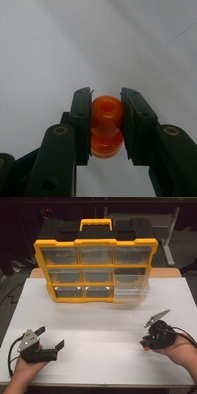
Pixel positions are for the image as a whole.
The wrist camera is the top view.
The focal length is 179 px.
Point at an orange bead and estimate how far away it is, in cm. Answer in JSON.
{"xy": [107, 125], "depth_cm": 9.4}
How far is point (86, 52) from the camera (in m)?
0.160
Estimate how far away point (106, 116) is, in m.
0.093
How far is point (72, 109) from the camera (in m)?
0.084
